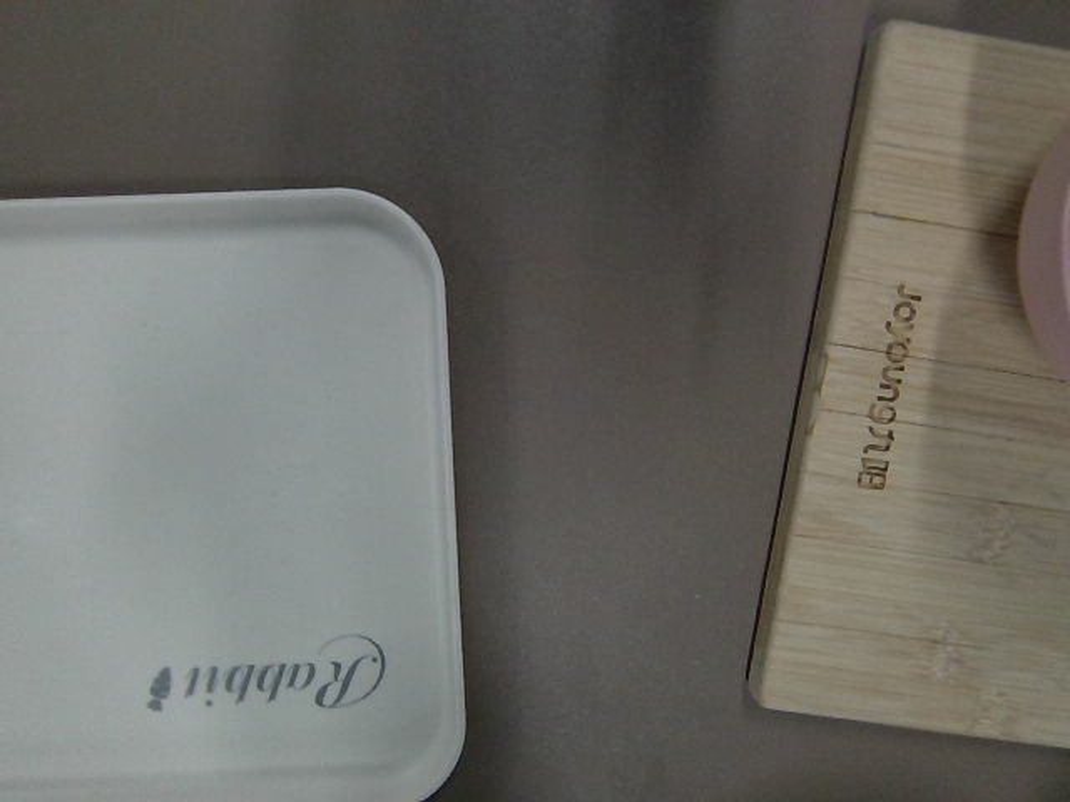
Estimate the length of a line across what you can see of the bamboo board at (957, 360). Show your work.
True size ≈ 23.4 cm
Edges: (907, 727), (1001, 40)
Size in the image = √((1001 − 907)² + (727 − 40)²) = 693 px
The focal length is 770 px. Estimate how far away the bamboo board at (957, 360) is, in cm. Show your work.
Distance from the camera = focal length × true size ÷ size in the image = 770 × 23.4 ÷ 693 = 26.0 cm
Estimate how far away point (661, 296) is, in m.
0.27
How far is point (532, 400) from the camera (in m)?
0.27
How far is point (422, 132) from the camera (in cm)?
26.1
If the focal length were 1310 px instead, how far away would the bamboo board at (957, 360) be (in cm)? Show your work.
Distance from the camera = focal length × true size ÷ size in the image = 1310 × 23.4 ÷ 693 = 44.2 cm
